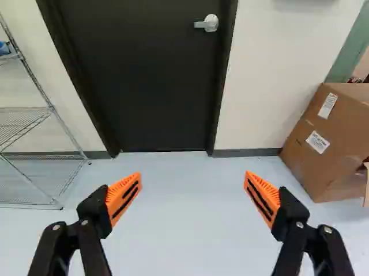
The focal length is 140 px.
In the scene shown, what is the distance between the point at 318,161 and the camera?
2.946ft

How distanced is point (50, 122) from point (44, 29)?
66.7 centimetres

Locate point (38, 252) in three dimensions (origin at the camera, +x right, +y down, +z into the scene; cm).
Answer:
(-9.5, 6.9, 8.1)

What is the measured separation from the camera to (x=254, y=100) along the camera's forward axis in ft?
3.287

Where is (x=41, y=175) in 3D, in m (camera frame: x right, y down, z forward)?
(-1.237, 0.266, 1.125)

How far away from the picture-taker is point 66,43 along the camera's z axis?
75.5 cm

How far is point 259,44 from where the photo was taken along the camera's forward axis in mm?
774

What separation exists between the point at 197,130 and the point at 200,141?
137mm

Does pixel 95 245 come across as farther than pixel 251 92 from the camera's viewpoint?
No

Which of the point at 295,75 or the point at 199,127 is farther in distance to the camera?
the point at 199,127

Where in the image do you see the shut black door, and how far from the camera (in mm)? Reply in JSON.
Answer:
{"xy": [144, 86], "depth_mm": 976}

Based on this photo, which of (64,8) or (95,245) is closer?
(95,245)

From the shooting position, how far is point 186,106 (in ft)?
3.538

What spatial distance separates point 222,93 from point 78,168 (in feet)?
4.346

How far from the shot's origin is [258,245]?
77.0cm

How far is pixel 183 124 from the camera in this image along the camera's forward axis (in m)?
1.189

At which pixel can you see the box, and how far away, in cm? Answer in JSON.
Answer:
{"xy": [334, 158], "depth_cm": 79.5}

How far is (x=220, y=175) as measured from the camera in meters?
1.125

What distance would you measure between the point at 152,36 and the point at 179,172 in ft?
3.108
